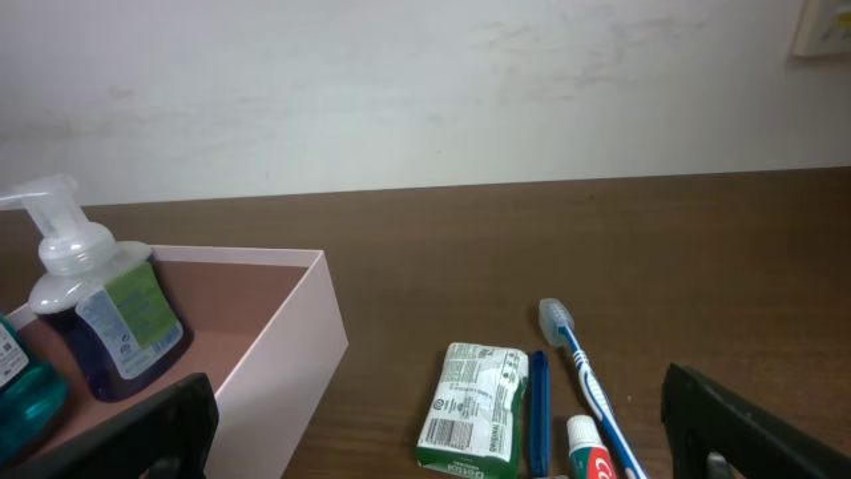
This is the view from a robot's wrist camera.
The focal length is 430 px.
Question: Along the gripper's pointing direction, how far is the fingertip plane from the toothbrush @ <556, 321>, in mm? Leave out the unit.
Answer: 199

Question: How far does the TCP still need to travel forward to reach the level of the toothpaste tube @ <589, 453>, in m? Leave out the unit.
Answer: 0.090

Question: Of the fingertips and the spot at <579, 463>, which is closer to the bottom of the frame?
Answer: the spot at <579, 463>

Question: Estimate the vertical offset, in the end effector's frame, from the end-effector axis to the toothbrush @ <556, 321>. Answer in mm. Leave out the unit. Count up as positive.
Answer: -121

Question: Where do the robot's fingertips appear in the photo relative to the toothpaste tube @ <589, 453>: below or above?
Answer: above

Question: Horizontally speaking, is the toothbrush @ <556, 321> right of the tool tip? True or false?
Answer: true

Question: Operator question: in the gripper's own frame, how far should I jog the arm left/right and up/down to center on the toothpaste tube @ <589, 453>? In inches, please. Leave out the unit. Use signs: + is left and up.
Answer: (-3.5, -5.1)

